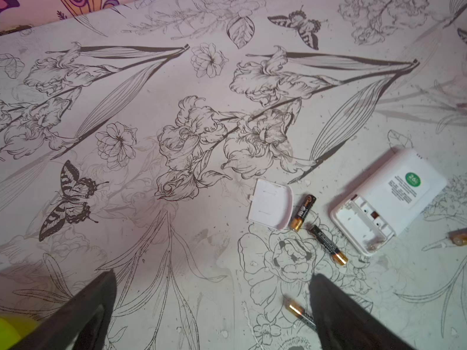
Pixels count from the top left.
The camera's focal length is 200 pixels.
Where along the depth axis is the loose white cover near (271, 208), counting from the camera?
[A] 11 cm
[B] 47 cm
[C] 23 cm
[C]
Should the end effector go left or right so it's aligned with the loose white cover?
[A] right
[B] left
[A]
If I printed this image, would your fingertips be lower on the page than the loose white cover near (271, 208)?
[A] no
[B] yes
[B]
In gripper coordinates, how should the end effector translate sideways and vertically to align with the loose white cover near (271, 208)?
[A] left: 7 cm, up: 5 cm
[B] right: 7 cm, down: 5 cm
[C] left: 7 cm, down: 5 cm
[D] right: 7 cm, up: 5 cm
[B]
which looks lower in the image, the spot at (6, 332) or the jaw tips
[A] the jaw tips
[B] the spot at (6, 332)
[B]
